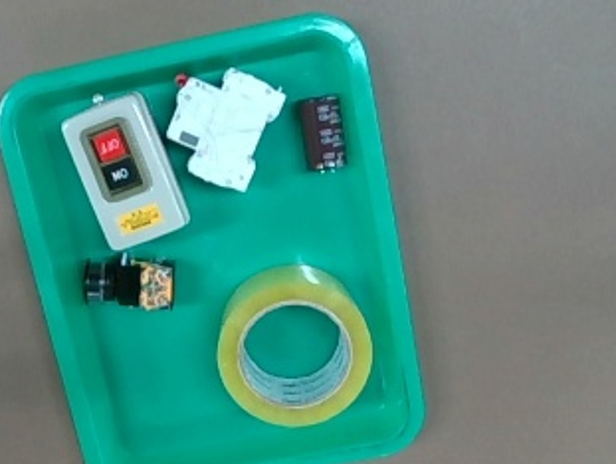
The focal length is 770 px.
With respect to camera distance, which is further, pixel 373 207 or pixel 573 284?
pixel 573 284

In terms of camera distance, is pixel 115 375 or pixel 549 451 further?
pixel 549 451

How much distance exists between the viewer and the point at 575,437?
639mm

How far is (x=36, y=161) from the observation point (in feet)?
1.788

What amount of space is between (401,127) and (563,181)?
0.421 feet

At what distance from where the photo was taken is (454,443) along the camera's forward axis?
63.2cm

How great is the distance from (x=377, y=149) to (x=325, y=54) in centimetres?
7.6

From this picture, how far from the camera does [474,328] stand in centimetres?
61.4

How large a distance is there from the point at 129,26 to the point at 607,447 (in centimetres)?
49.8

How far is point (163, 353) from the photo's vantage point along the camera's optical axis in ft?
1.954

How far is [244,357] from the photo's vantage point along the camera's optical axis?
0.579 m

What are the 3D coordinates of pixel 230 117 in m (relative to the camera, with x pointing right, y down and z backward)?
(-0.055, -0.079, -0.538)

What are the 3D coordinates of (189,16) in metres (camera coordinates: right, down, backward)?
(-0.085, -0.154, -0.548)

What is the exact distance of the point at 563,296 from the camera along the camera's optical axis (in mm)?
615

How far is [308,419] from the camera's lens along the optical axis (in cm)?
56.7

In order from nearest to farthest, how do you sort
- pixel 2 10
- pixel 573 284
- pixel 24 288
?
pixel 2 10, pixel 24 288, pixel 573 284

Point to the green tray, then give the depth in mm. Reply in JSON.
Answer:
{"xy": [149, 419], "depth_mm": 605}

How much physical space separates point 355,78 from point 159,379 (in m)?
0.275
